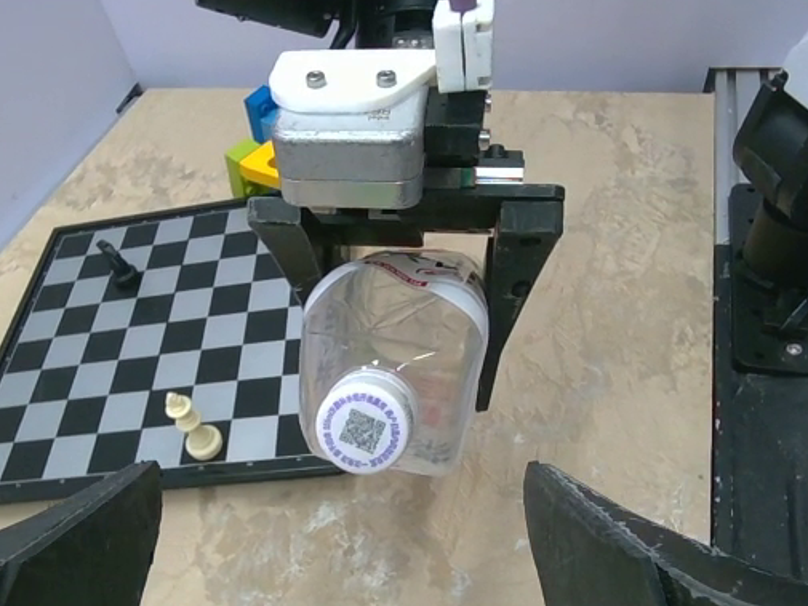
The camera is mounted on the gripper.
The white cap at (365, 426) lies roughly 43 millimetres from the fingertips.
